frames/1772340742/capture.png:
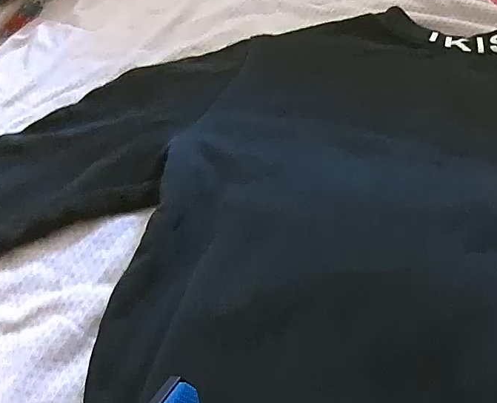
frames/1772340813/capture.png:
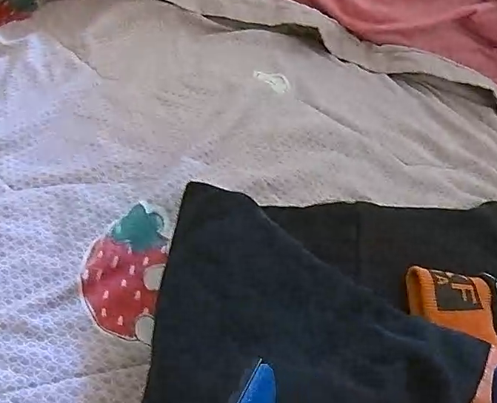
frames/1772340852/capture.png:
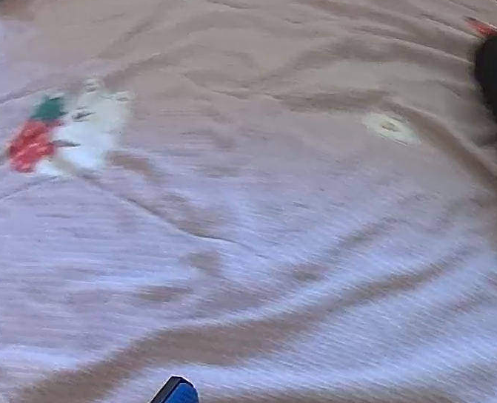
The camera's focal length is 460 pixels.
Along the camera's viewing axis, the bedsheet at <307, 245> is 20.6cm out.
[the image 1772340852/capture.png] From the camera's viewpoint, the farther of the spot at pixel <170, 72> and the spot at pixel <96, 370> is the spot at pixel <170, 72>.
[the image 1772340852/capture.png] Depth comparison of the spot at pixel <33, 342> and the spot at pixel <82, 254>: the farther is the spot at pixel <82, 254>.
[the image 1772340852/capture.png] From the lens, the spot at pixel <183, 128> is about 27.5cm away.
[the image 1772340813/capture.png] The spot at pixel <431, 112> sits 43.8cm from the camera.
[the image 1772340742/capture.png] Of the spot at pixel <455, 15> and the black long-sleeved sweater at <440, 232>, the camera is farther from the spot at pixel <455, 15>.
